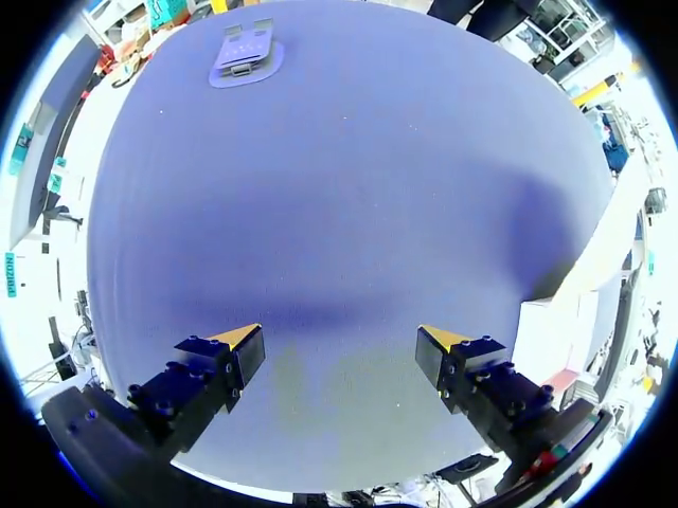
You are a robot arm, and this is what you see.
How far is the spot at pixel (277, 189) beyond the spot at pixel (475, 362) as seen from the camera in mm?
99
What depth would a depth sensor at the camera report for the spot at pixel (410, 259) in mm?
166
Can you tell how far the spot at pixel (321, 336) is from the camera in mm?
156
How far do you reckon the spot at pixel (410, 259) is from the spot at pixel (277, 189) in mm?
114
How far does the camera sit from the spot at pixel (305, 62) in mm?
169
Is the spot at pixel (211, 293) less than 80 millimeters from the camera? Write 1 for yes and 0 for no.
0
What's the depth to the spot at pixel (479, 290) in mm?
170
